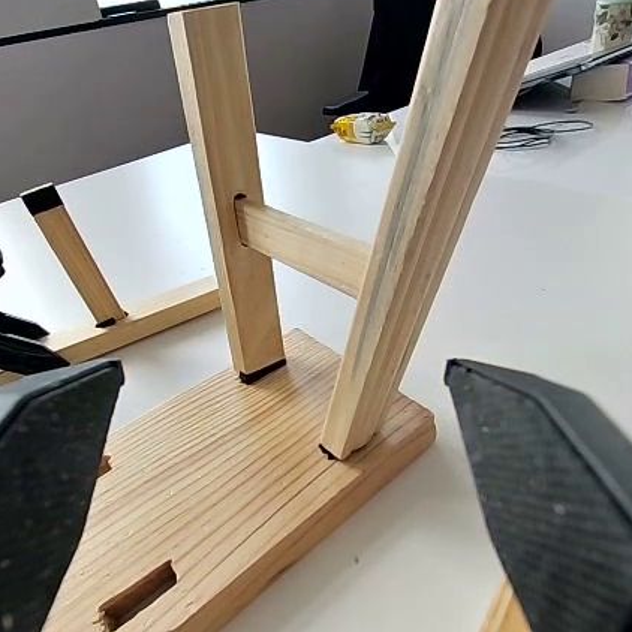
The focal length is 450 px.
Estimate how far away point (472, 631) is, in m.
0.19
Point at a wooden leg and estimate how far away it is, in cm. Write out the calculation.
Location: (207, 36)
Edges: (203, 10), (256, 377)
Size in pixels = √((256 - 203)² + (377 - 10)²) = 371 px
Real size ≈ 20.0 cm
Depth = focal length × real size / size in pixels = 450 × 20.0 / 371 = 24.3 cm
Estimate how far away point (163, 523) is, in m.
0.23
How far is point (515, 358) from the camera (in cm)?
31.7
